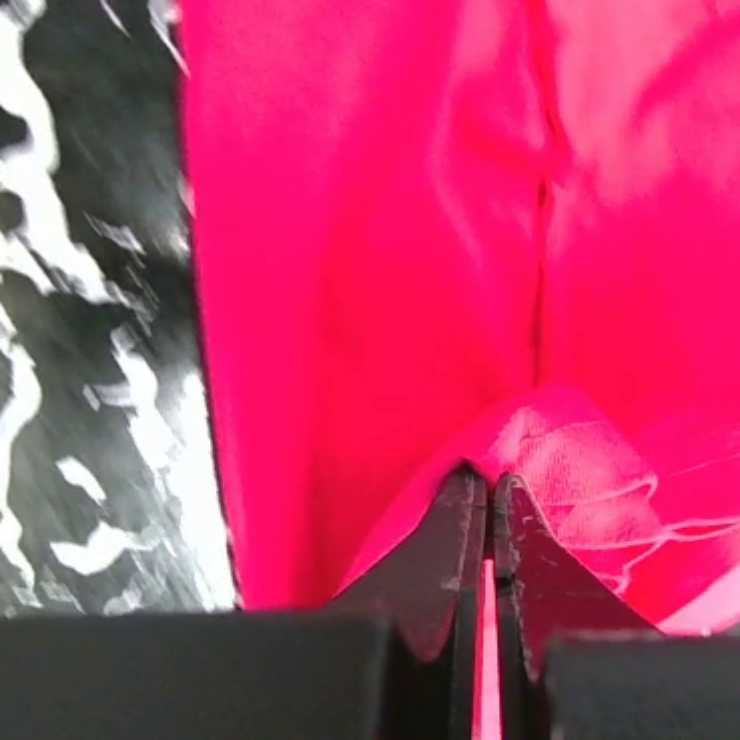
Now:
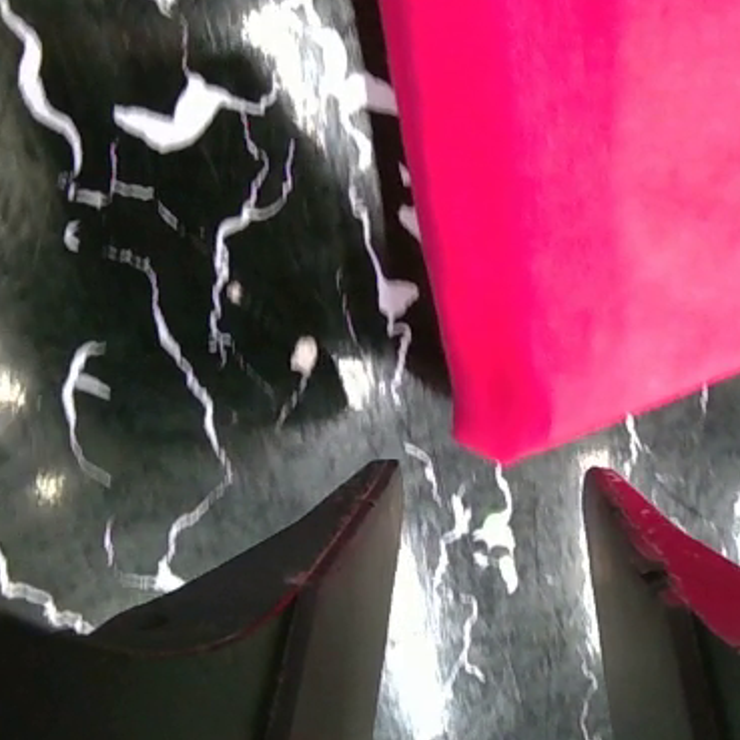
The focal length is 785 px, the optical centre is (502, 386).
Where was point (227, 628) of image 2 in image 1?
on the gripper
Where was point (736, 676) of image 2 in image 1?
on the gripper
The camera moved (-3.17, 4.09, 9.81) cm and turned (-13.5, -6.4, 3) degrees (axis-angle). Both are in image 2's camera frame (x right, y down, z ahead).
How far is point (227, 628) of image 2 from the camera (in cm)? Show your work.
Same point in image 1: it moves with the camera, so can't triangulate
Depth: about 7.3 cm
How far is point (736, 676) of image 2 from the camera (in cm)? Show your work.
Same point in image 1: it moves with the camera, so can't triangulate
Depth: about 5.8 cm
